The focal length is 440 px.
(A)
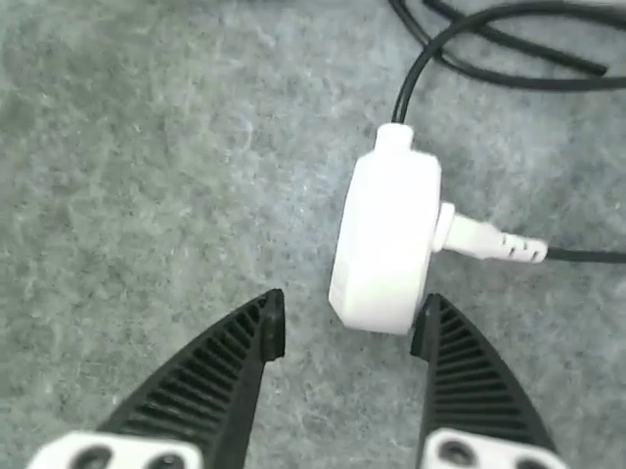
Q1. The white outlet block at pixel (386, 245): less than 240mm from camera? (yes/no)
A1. yes

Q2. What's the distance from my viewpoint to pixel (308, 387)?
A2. 145mm, roughly.

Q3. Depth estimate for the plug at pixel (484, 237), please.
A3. Roughly 128mm.

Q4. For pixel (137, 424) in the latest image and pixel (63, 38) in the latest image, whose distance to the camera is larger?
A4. Pixel (63, 38) in the latest image is further.

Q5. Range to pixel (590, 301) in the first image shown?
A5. 143mm or so.

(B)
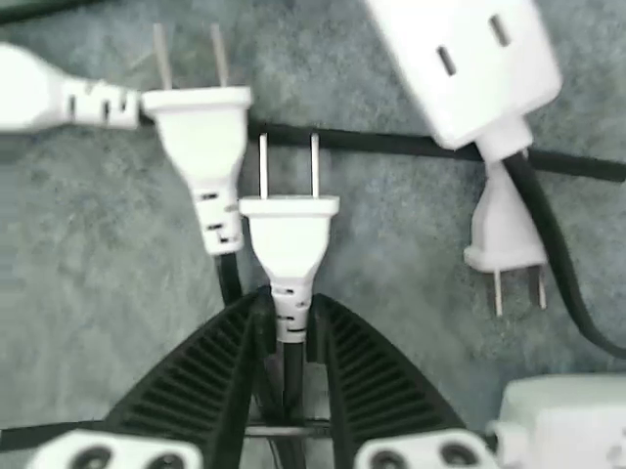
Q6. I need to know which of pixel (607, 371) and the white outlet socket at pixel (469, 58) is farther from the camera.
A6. Pixel (607, 371) is the farther one.

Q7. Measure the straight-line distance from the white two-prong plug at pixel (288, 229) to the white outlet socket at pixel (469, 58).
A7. Roughly 57mm.

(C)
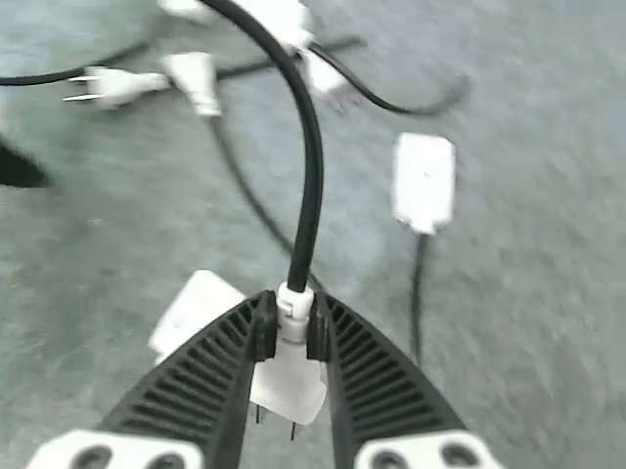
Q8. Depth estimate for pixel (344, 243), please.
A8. Estimated at 268mm.

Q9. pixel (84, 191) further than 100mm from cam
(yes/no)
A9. yes

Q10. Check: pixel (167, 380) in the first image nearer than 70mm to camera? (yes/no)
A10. no

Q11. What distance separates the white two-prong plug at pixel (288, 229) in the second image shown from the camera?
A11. Depth: 108mm.

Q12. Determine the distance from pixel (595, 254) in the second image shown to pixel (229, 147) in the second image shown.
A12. approx 114mm

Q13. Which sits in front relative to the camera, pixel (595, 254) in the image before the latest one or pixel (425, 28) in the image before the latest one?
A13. I'd say pixel (425, 28) in the image before the latest one.

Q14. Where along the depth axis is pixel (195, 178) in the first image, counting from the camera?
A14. Somewhere near 145mm.

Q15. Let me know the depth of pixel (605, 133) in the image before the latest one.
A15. Roughly 131mm from the viewpoint.

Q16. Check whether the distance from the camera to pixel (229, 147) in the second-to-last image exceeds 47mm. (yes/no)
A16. yes

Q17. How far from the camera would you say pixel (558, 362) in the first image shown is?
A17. It's 143mm away.

